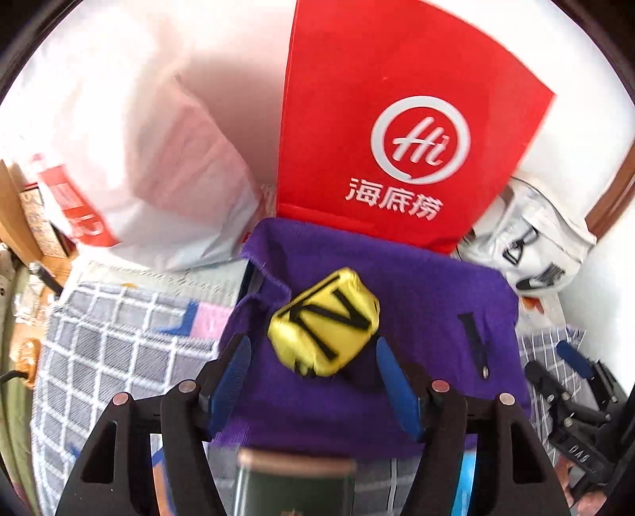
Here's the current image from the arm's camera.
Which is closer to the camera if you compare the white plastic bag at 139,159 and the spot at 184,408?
spot at 184,408
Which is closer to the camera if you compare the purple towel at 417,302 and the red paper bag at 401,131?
red paper bag
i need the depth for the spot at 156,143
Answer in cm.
10.7
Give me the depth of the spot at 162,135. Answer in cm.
10.9
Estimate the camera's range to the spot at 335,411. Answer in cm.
18.4
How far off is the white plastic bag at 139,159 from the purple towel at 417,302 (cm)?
28.7
